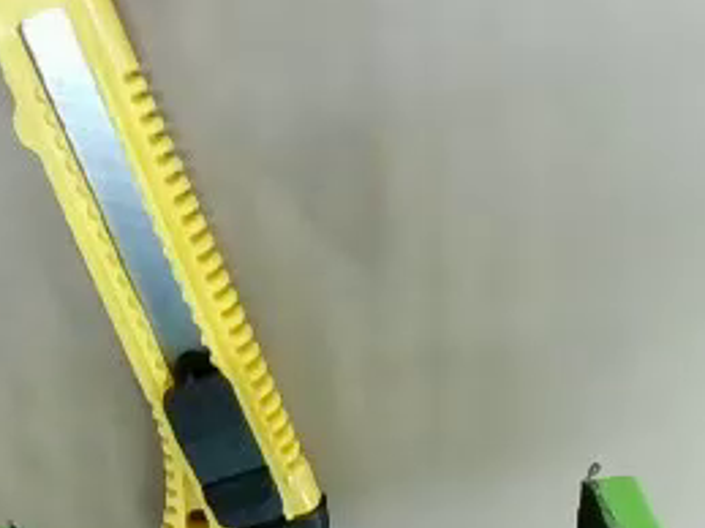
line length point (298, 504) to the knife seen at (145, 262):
2.4 in.
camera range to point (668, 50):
7.2 in.
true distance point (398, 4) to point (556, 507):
4.6 in.
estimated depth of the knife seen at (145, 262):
7.1 in.
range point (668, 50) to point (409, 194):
2.3 in.
